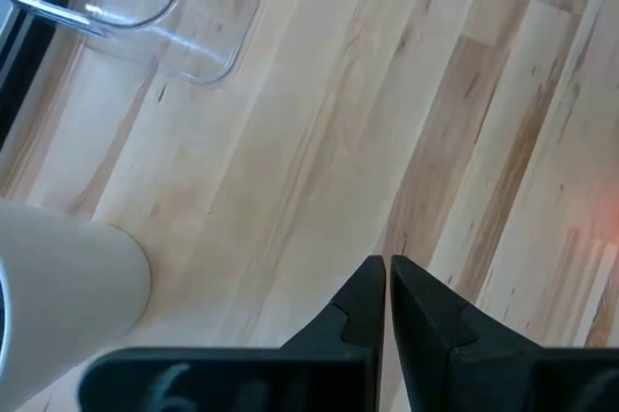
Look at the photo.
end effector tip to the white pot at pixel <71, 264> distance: 19 centimetres
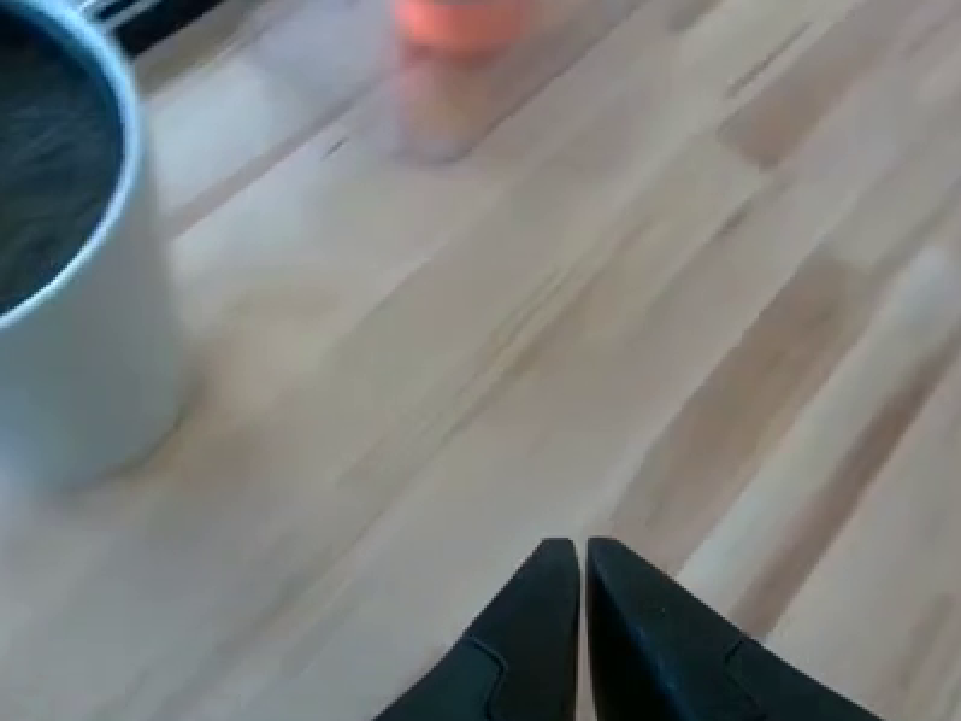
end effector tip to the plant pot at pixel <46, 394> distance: 19 centimetres
